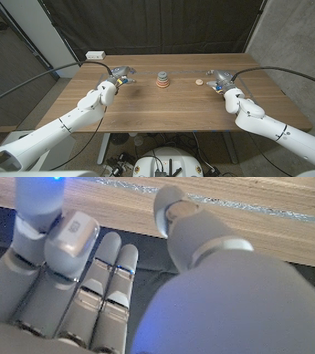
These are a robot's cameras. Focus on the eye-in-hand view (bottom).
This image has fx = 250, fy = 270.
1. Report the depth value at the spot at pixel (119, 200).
Maybe 41.4 centimetres.
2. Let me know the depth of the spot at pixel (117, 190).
Roughly 37.4 centimetres.
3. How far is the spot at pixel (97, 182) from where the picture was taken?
The depth is 34.8 centimetres.
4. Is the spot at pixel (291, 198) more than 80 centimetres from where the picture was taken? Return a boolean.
false
